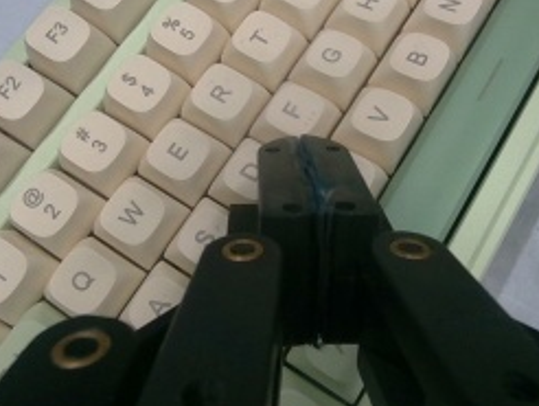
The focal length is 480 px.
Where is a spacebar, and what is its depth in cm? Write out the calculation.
Location: (439, 172)
Edge pixels: (460, 63), (523, 99)
Size in the image = √((523 − 460)² + (99 − 63)²) = 73 px
Real size ≈ 1.8 cm
Distance from the camera = focal length × real size ÷ size in the image = 480 × 1.8 ÷ 73 = 11.8 cm
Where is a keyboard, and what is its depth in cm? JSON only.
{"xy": [415, 49], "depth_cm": 12.0}
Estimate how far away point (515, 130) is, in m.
0.12
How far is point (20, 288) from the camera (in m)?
0.11
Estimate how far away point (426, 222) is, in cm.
10.8
